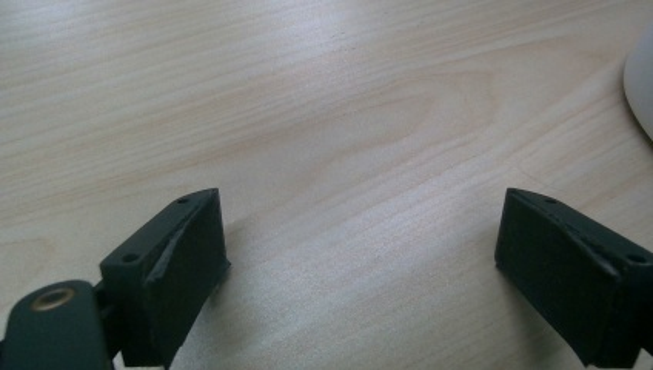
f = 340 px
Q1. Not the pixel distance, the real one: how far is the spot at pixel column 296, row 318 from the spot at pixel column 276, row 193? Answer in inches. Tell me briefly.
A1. Somewhere around 1.7 inches.

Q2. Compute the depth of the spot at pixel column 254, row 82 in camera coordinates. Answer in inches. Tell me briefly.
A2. 5.6 inches from the camera.

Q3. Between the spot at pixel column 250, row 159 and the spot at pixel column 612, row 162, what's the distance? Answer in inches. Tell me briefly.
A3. Roughly 5.4 inches in a straight line.

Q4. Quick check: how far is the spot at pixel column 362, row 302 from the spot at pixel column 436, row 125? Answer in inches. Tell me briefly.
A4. My estimate is 2.9 inches.

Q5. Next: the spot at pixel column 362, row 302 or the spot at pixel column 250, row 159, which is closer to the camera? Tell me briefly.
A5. Looks like the spot at pixel column 362, row 302.

